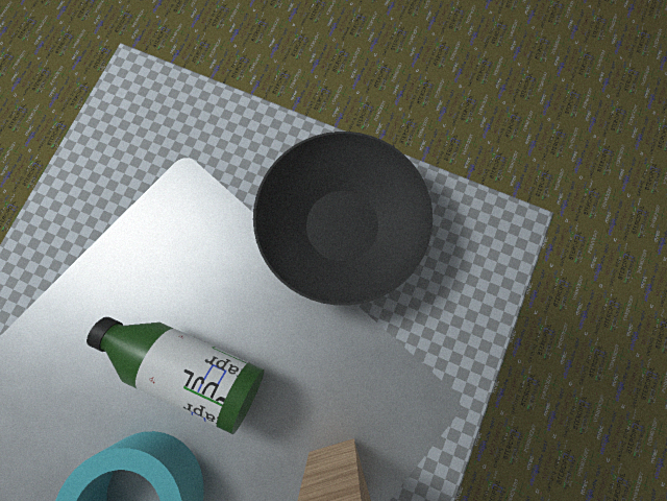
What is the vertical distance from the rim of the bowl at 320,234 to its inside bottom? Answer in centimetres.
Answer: 4.1 cm.
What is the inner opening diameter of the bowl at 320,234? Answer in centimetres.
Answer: 16.4 cm.
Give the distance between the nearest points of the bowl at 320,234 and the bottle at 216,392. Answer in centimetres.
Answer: 7.7 cm.
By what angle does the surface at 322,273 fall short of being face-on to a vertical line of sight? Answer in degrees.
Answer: 37°.
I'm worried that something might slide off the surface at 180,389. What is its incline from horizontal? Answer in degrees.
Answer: 14°.
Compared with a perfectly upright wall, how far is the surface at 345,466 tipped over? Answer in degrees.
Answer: 0°.
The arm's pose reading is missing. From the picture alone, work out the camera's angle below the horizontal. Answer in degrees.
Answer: 80°.
